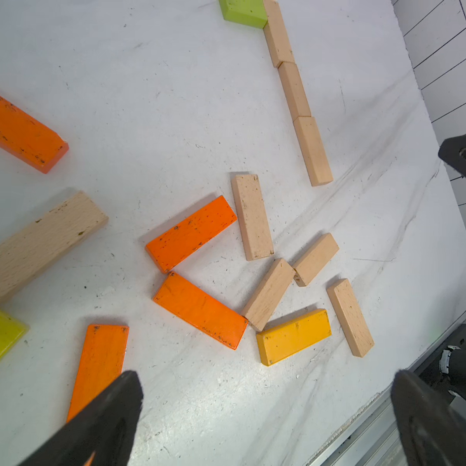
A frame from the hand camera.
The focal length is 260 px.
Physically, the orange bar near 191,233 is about 8.9 centimeters in length.
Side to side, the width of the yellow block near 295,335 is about 3.2 centimeters.
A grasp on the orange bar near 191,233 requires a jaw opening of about 2.8 centimeters.
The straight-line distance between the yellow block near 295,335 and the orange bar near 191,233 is 15.0 centimeters.
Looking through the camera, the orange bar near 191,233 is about 24.8 centimeters away.
